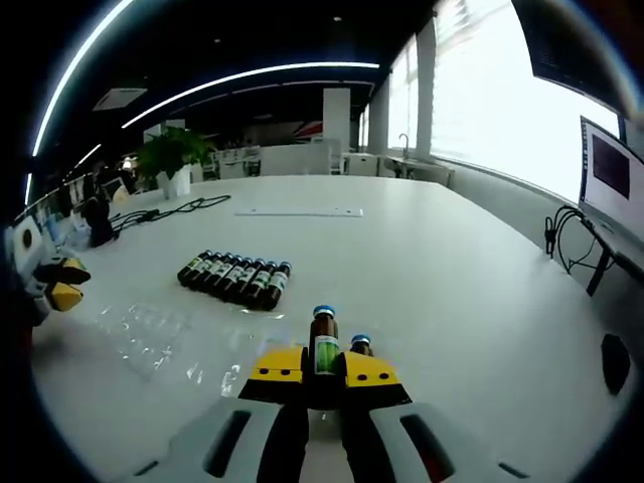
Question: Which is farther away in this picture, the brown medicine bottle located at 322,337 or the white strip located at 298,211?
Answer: The white strip

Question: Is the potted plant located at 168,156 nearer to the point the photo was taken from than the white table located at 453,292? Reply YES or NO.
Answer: NO

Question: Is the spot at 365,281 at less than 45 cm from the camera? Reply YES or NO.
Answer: YES

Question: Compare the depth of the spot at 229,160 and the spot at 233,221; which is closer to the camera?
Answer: The spot at 233,221

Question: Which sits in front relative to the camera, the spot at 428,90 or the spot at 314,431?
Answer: The spot at 314,431

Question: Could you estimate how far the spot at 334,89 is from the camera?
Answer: 417.5 cm

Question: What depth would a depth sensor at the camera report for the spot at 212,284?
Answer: 21.6 cm

